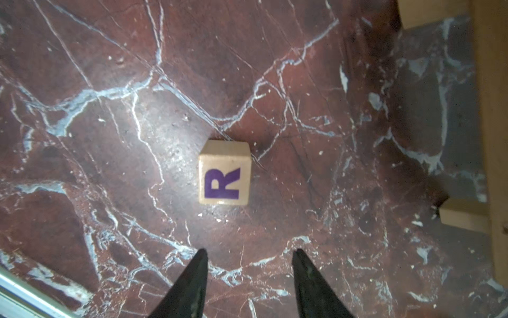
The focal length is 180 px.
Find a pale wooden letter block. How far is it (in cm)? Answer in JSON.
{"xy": [225, 157], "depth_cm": 9.8}
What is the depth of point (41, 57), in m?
0.102
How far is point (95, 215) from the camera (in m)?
0.137
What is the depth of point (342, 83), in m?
0.117
